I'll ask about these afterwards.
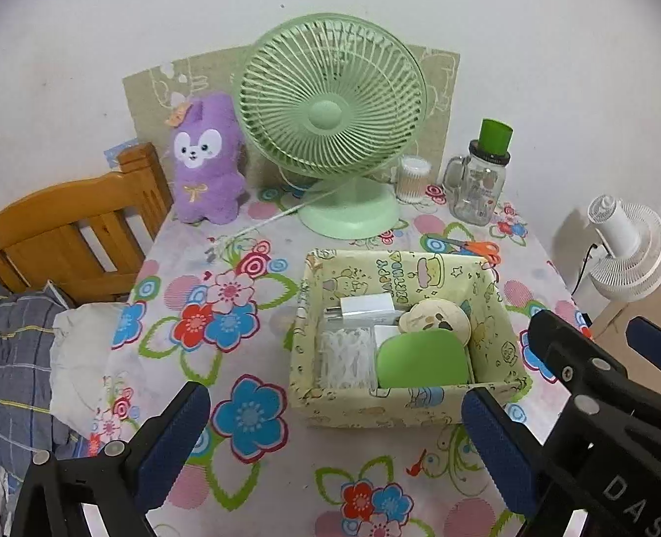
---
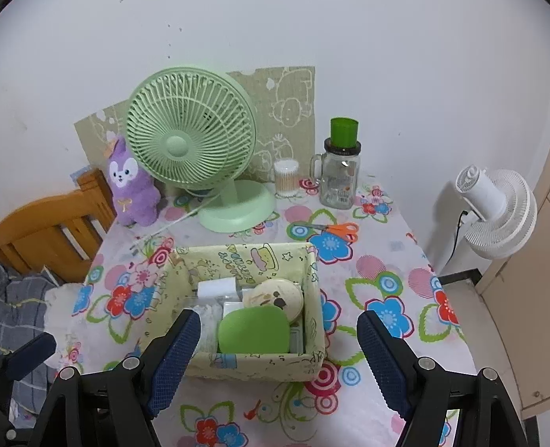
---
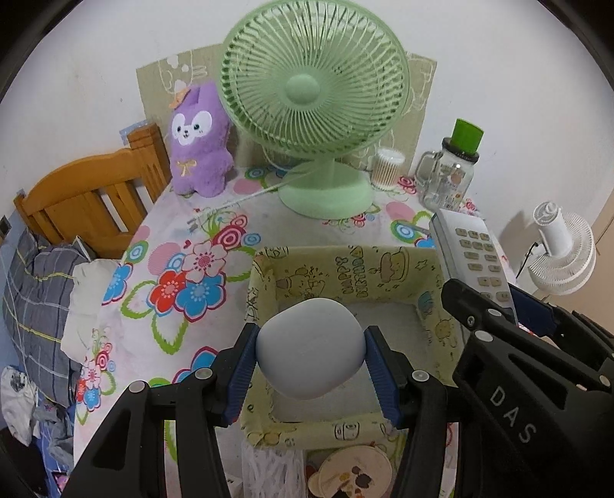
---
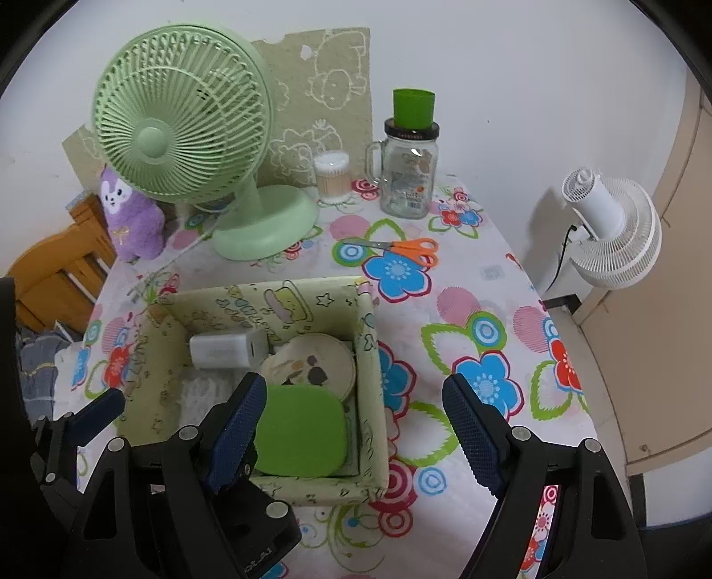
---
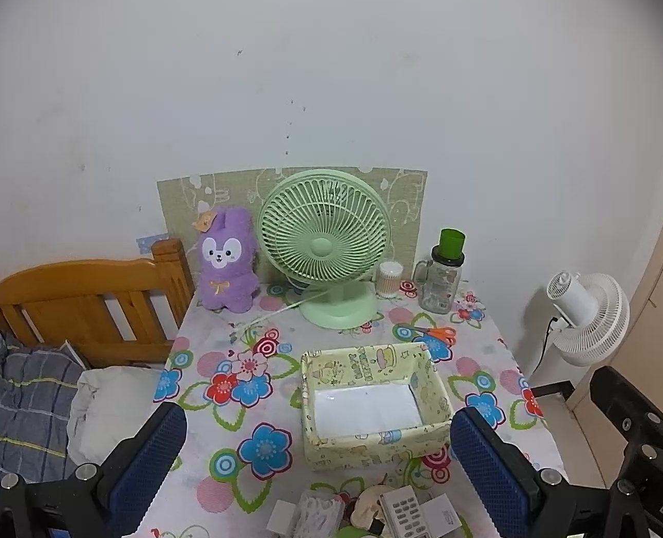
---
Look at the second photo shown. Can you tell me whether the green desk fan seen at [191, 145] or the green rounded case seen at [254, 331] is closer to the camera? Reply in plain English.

The nearer one is the green rounded case.

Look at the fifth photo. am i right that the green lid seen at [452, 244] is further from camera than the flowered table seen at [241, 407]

yes

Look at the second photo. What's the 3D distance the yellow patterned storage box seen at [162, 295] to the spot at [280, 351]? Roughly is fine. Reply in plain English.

I get 16 cm.

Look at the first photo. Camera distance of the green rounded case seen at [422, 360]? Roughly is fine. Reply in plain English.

It's 27 cm away.

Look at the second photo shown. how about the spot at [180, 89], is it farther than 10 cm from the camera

yes

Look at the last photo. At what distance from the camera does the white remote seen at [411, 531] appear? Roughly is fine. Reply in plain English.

I'd say 28 cm.

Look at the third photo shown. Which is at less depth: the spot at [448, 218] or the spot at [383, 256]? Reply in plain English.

The closer one is the spot at [448, 218].

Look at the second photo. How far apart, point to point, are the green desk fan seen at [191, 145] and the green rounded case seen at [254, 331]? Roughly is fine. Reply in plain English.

Close to 26 cm.

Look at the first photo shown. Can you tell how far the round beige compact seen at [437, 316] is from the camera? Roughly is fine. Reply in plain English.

Roughly 32 cm from the viewpoint.

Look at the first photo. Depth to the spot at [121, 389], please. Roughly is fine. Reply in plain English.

Its depth is about 29 cm.

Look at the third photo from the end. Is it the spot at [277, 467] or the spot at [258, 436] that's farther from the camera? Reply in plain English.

The spot at [277, 467], I'd say.

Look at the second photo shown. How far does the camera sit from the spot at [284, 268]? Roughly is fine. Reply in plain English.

It's 33 cm away.

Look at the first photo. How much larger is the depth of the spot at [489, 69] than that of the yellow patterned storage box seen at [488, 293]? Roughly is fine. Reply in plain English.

Roughly 14 cm.

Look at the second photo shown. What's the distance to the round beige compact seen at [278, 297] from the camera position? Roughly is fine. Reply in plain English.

The depth is 32 cm.

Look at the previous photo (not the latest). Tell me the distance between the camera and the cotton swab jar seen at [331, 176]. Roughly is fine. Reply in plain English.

38 cm or so.

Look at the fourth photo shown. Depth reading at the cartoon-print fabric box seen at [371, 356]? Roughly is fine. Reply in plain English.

That's 17 cm.

